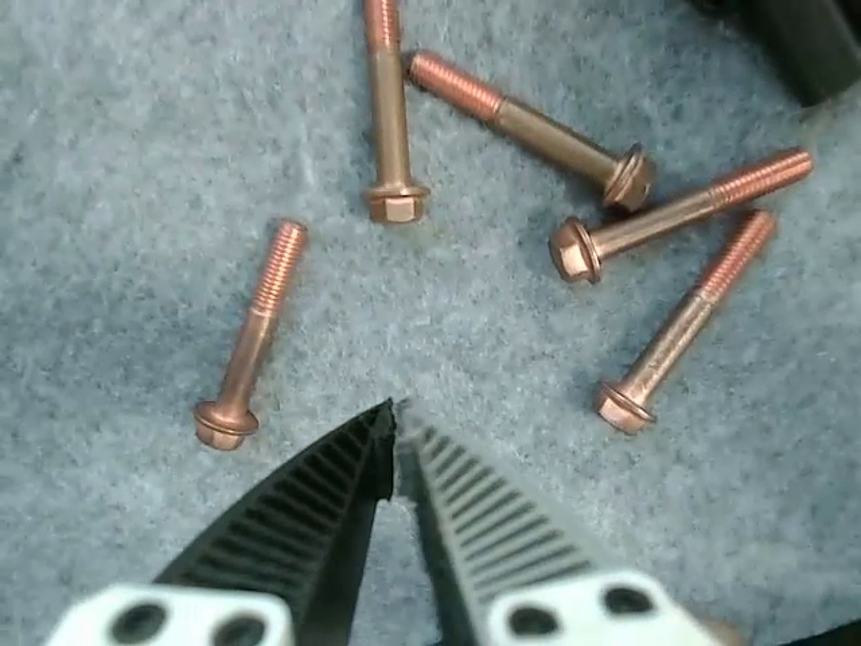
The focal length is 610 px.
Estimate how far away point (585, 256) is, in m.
0.17
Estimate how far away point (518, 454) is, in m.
0.20
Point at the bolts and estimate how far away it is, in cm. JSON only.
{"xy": [253, 335], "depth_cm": 18.3}
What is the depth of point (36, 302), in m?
0.20
